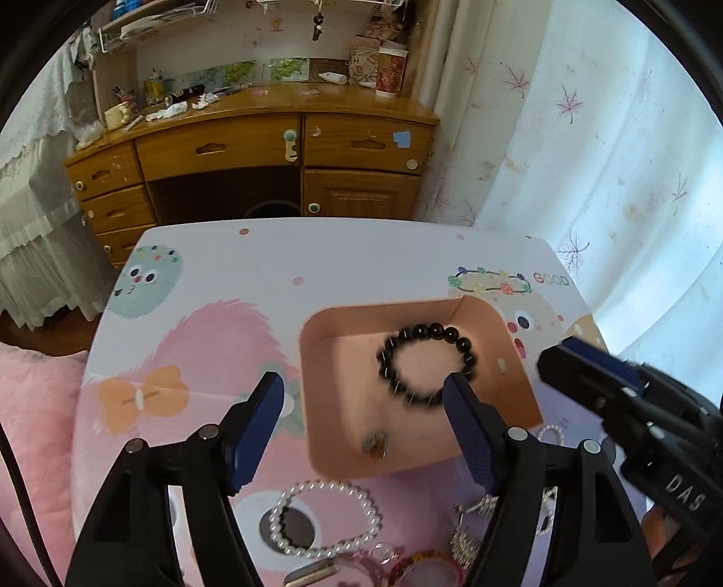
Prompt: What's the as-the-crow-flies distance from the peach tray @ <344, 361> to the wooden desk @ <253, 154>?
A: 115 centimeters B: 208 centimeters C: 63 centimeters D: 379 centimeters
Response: C

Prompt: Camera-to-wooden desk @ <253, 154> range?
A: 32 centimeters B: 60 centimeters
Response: B

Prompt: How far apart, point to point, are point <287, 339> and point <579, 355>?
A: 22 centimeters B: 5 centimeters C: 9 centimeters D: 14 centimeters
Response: A

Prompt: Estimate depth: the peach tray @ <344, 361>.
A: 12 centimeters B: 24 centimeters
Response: B

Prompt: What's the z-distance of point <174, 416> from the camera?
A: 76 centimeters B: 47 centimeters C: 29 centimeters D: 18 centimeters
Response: D

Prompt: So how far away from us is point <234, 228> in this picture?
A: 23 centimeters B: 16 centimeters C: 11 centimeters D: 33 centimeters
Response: D

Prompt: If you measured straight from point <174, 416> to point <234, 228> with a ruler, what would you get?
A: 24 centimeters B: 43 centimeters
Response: A

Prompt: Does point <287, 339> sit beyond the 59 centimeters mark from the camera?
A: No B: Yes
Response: A

